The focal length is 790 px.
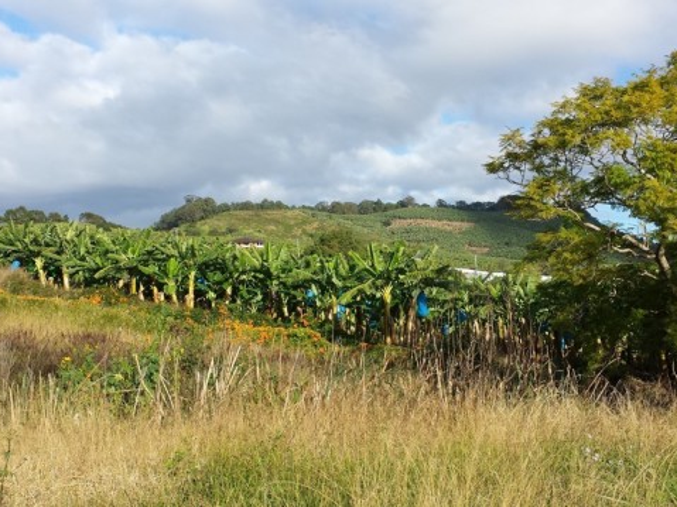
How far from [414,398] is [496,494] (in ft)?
9.66

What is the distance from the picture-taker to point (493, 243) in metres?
76.3

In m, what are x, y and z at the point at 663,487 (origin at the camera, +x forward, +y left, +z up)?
(5.09, -2.13, -1.54)

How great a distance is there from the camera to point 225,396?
7.05 metres

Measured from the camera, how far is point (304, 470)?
4.92 m

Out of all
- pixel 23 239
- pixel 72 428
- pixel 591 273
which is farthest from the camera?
pixel 23 239

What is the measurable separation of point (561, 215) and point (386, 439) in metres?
6.61

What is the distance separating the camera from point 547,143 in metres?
11.2

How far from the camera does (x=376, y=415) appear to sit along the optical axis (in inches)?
255

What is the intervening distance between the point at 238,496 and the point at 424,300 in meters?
12.8

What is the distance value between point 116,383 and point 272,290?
1214cm

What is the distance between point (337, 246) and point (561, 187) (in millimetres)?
19781

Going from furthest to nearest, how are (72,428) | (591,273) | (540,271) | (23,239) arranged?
1. (23,239)
2. (540,271)
3. (591,273)
4. (72,428)

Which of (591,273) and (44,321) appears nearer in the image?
(591,273)

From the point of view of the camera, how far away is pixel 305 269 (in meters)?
19.3

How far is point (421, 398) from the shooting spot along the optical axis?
7.16m

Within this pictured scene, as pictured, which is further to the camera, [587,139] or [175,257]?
[175,257]

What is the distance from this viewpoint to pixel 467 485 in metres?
4.35

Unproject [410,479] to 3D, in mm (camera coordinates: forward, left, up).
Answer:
(4708, -433, -1356)

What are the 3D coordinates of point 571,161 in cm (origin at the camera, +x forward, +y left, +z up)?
(1147, -343, 135)

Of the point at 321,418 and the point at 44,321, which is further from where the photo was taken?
the point at 44,321

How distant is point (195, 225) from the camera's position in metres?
71.8

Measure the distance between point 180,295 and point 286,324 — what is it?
3925mm
